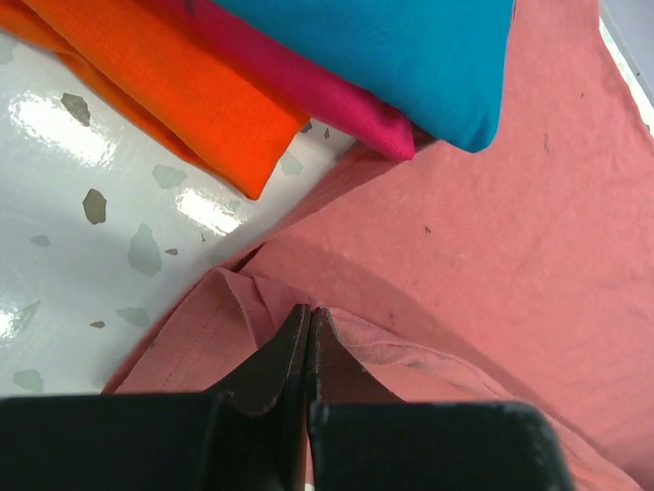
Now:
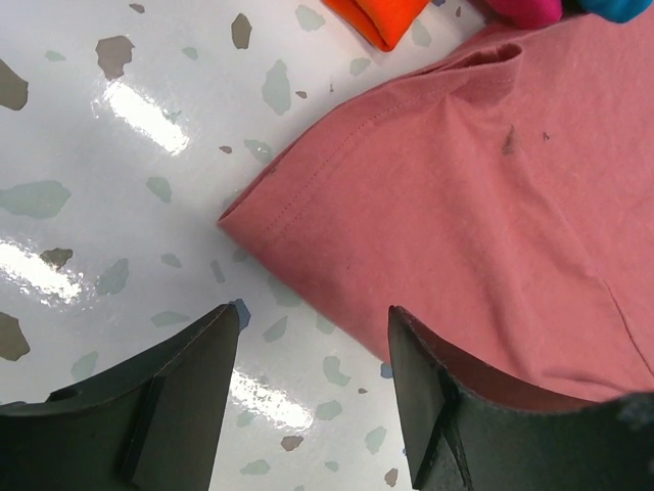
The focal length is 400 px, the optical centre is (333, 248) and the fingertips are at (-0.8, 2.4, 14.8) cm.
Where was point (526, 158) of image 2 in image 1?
[411, 254]
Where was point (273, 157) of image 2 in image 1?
[152, 321]
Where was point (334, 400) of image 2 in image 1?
out of view
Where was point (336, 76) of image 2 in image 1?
[206, 225]
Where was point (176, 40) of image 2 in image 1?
[22, 232]
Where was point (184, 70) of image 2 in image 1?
[36, 259]
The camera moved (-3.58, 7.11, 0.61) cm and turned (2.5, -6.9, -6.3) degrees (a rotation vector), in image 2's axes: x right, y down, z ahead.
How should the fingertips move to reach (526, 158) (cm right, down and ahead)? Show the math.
In image 1: (411, 254)
Lens distortion: small
With the camera's turn undone = (411, 254) rotated by (-2.5, 6.9, 6.3) degrees = (460, 283)
Parallax in y = 283 - 158 = 125 px
Pixels from centre = 283 - 248 = 35 px
Depth = (focal length × move down - pixels from centre × move ahead) / parallax = (400 × 7.11 - 35 × 0.61) / 125 = (2844 - 21.35) / 125 = 2822.65 / 125 = 22.6 cm
Right of the camera = (x - centre x) × depth / focal length = (526 - 333) × 22.6 / 400 = 10.9 cm
Down from the camera = (y - centre y) × depth / focal length = (158 - 248) × 22.6 / 400 = -5.1 cm
Offset = (right, down, depth) - fingertips = (10.9, -5.1, 22.6) - (-0.8, 2.4, 14.8) = (11.7, -7.5, 7.8) cm
Between the fingers? no
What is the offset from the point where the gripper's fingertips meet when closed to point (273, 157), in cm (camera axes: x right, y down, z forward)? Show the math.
In image 1: (152, 321)
Lens distortion: small
With the camera's turn undone = (152, 321) rotated by (-2.5, 6.9, 6.3) degrees = (199, 318)
Parallax in y = 318 - 157 = 161 px
Pixels from centre = 318 - 248 = 70 px
Depth = (focal length × move down - pixels from centre × move ahead) / parallax = (400 × 7.11 - 70 × 0.61) / 161 = (2844 - 42.7) / 161 = 2801.3 / 161 = 17.4 cm
Right of the camera = (x - centre x) × depth / focal length = (273 - 333) × 17.4 / 400 = -2.6 cm
Down from the camera = (y - centre y) × depth / focal length = (157 - 248) × 17.4 / 400 = -4.0 cm
Offset = (right, down, depth) - fingertips = (-2.6, -4.0, 17.4) - (-0.8, 2.4, 14.8) = (-1.8, -6.4, 2.6) cm
Between the fingers? no
